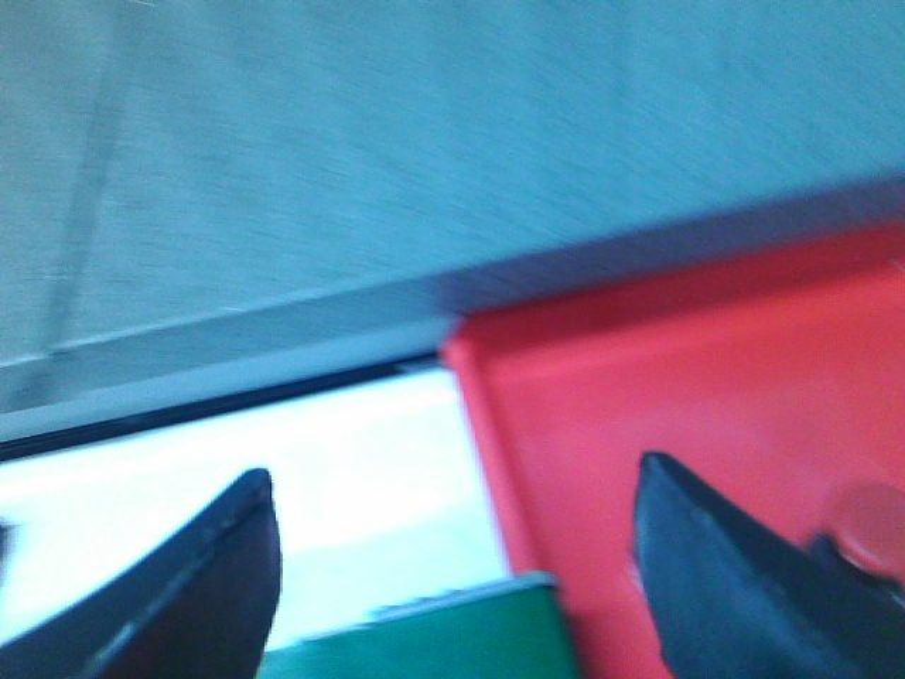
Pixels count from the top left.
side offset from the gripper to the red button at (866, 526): 16.3cm right
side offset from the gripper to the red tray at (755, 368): 18.0cm right
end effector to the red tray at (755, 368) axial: 28.9cm
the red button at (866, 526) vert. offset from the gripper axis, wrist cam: 10.4cm down
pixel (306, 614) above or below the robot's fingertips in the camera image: below
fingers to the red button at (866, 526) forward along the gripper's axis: 13.7cm
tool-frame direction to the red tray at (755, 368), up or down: down
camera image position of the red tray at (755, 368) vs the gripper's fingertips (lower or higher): higher
